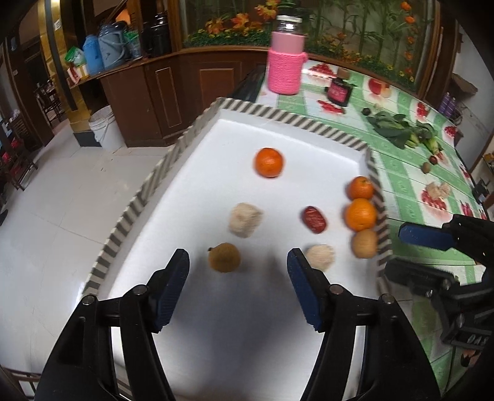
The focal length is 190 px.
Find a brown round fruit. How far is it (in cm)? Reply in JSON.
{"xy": [224, 257], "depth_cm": 13.3}
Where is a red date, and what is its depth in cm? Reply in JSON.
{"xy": [314, 219], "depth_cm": 16.5}
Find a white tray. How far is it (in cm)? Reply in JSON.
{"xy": [216, 308], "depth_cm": 13.0}
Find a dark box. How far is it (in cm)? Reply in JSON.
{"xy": [340, 93], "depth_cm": 33.1}
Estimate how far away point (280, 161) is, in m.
0.190
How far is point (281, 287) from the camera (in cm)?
14.1
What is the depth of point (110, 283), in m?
0.122
